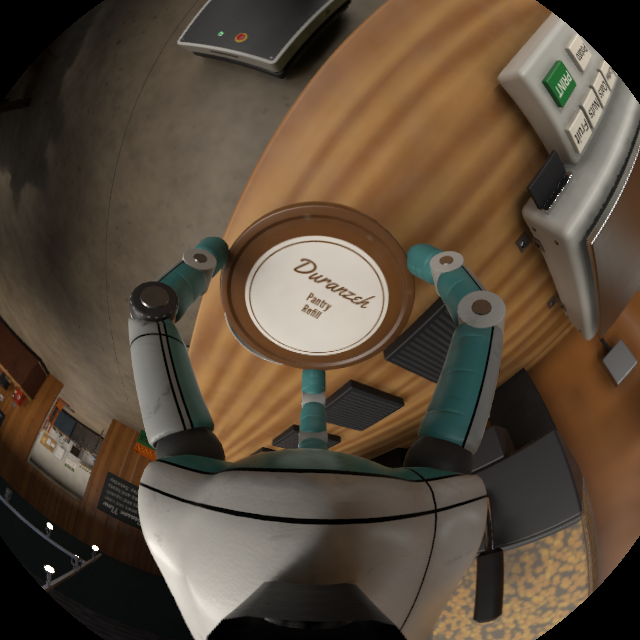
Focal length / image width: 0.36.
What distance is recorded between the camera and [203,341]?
0.355 meters

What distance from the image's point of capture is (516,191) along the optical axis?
18.6 cm

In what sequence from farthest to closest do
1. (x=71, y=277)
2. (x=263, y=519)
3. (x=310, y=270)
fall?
1. (x=71, y=277)
2. (x=310, y=270)
3. (x=263, y=519)

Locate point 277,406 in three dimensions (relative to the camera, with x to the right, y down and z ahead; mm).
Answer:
(-92, 187, 474)

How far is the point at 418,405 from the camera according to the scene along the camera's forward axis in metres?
0.472

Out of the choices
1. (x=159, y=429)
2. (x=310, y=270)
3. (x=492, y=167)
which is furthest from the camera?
(x=492, y=167)

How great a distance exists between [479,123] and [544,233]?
5.65 inches

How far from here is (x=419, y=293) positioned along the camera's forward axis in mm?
290

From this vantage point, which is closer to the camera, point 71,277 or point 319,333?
point 319,333

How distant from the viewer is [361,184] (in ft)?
0.684

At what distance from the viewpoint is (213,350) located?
0.367 meters

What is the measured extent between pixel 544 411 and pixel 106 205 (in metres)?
2.170

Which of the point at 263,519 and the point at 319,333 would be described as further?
the point at 319,333

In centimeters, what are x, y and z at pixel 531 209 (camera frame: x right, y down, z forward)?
(24.6, -12.9, 16.8)

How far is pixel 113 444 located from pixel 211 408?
5227 mm

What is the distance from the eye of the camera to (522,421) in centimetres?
34.4

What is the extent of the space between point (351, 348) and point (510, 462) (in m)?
0.202

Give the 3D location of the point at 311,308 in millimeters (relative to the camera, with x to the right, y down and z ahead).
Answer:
(-5, -7, 135)

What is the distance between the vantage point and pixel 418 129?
164 millimetres

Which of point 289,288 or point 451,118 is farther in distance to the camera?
point 451,118

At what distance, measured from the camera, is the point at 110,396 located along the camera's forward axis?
8.412 feet

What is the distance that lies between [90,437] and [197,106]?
10334 millimetres

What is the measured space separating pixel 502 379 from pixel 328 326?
0.535m
